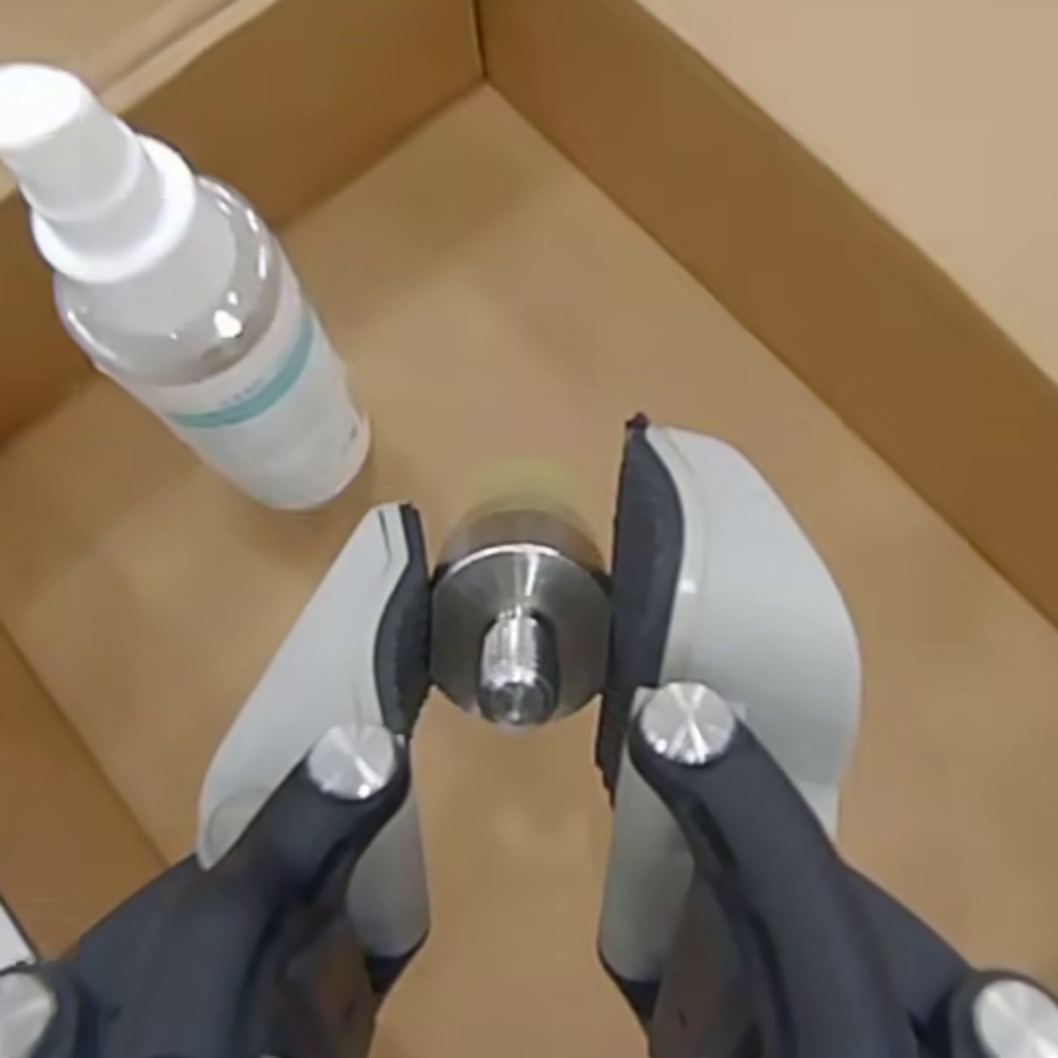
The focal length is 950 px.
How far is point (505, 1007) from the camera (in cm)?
21.4
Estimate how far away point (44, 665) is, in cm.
24.0
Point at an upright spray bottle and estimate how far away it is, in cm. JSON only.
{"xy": [193, 312], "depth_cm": 15.5}
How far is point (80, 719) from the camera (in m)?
0.24
